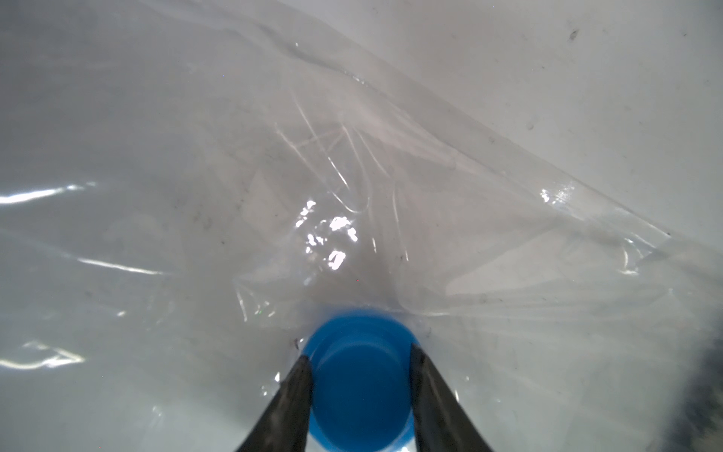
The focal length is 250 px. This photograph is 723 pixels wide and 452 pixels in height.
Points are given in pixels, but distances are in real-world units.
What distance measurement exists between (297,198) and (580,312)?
0.471 ft

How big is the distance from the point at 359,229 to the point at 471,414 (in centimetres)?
9.3

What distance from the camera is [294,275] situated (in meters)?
0.10

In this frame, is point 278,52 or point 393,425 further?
point 278,52

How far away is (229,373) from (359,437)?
0.06 m

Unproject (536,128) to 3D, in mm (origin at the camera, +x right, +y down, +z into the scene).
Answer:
(86, -42, 123)

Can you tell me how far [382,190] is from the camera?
11.1cm

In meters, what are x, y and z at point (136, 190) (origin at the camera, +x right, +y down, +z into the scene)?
(-0.086, -0.011, 0.097)

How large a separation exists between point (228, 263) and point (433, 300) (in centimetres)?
8.8

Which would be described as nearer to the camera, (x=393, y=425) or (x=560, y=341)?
(x=393, y=425)

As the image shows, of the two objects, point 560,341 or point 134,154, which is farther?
point 560,341

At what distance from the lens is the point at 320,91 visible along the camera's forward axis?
109 millimetres

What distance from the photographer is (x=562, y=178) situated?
124mm

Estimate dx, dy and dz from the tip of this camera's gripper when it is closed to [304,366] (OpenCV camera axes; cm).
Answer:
(-1.9, -0.5, -1.0)

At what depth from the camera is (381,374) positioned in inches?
3.38

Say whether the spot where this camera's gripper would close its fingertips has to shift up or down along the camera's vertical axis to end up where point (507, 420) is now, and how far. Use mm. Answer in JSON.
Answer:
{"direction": "down", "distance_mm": 36}

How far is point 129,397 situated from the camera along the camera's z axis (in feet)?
0.31

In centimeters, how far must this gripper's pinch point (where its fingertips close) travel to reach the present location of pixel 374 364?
1.1

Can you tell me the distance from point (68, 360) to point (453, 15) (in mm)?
206

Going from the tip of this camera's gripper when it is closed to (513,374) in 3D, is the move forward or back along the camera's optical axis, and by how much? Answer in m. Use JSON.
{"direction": "forward", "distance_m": 0.022}

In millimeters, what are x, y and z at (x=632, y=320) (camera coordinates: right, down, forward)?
(137, 47, 127)

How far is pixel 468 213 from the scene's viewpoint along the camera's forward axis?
0.383 ft

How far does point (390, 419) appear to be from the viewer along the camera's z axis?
0.278ft

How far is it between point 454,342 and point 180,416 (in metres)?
0.11

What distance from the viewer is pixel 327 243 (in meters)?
0.11
